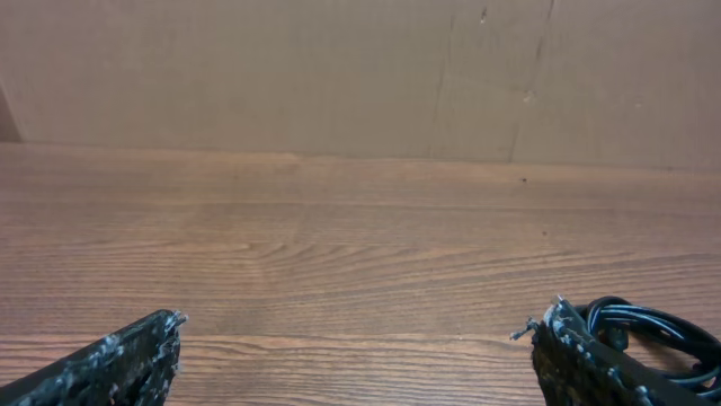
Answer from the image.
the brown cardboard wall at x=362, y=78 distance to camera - 0.566 metres.
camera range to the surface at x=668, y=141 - 0.646 metres.
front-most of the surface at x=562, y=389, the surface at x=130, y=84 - The surface at x=562, y=389.
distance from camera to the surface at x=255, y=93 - 0.566 metres.
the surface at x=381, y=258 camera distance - 0.389 metres.
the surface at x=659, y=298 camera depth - 0.362 metres.
